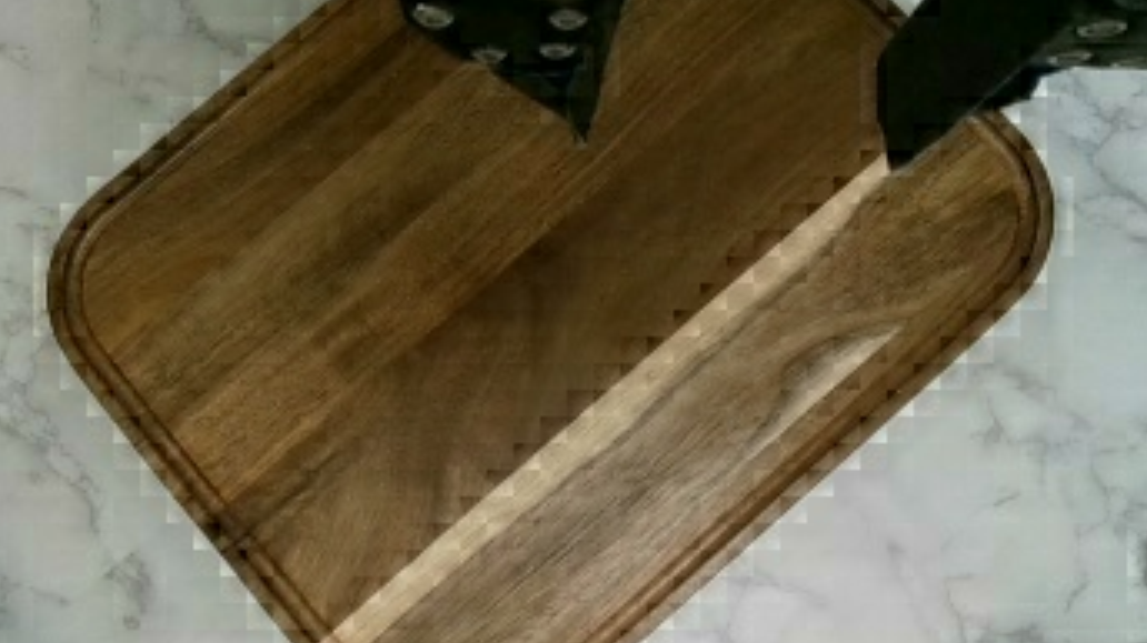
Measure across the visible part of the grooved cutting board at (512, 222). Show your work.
Actual size ≈ 31.5 cm
Edges: (327, 6), (770, 522)
Apparent size = √((770 - 327)² + (522 - 6)²) = 680 px
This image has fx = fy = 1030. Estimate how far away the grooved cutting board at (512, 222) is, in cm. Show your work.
Distance from the camera = focal length · actual size / apparent size = 1030 · 31.5 / 680 = 47.7 cm
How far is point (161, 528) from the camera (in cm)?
46.6
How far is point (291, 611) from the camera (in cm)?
44.6
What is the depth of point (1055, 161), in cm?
48.5
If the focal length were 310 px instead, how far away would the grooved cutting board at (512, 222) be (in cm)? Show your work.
Distance from the camera = focal length · actual size / apparent size = 310 · 31.5 / 680 = 14.4 cm
